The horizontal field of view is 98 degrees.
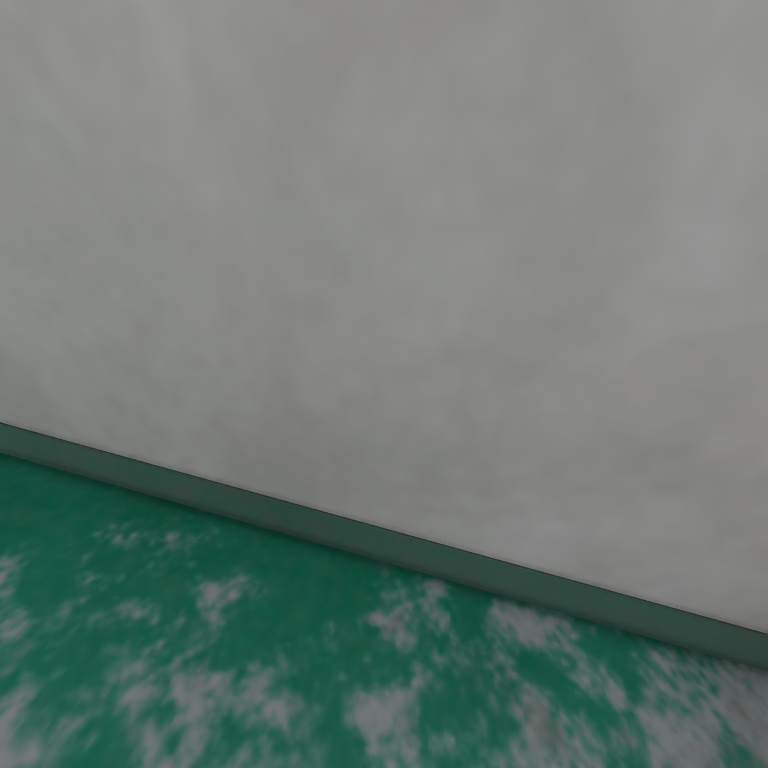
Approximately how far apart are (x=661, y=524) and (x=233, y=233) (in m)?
0.876

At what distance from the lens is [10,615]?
0.616 m

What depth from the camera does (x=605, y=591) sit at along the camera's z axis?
0.707 meters

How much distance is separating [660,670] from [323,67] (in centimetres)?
121.3

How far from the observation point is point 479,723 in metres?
0.588

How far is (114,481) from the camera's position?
0.867 metres

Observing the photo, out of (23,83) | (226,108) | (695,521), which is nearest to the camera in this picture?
(226,108)

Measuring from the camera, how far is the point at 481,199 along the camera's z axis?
0.411 m

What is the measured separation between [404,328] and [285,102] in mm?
317

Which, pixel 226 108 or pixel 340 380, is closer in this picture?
pixel 226 108

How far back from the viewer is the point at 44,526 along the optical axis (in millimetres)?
760

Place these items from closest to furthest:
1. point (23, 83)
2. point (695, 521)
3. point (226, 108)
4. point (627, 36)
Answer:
point (627, 36) → point (226, 108) → point (23, 83) → point (695, 521)

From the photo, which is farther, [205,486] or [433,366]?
[205,486]

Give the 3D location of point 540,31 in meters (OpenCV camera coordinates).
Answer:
(0.157, -0.353, 0.332)

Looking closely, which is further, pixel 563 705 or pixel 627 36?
pixel 563 705

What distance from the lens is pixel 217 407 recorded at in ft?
2.207

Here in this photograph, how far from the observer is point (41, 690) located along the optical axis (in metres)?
0.541

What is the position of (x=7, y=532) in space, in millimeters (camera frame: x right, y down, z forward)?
(-838, 331, 738)

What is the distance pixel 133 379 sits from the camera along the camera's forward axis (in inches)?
26.78

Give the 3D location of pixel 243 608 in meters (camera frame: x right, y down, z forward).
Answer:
(-0.289, 0.462, 0.682)

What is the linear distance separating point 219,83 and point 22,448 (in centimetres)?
104.0

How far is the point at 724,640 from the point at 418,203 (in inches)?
42.40

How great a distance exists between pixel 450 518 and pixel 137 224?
2.520 feet
